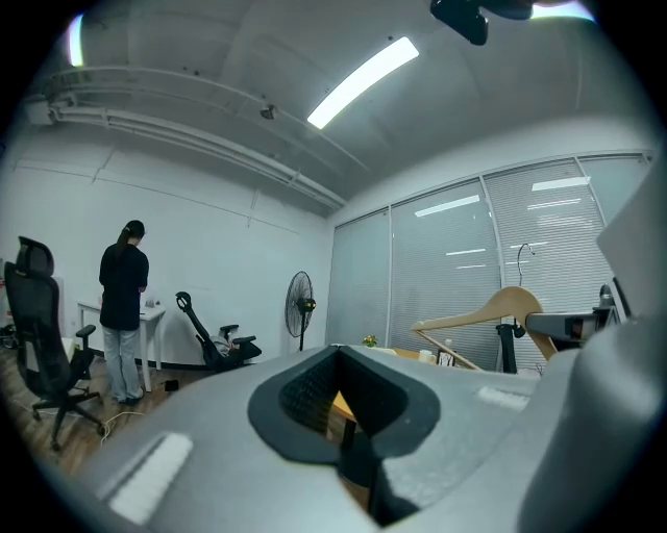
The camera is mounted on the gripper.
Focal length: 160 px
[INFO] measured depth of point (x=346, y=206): 243 cm
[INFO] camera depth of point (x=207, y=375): 129 cm
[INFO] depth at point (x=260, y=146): 184 cm
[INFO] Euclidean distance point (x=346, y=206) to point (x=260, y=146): 163 cm
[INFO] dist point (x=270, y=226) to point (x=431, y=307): 225 cm
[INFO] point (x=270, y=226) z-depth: 215 cm
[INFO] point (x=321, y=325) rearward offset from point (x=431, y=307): 110 cm
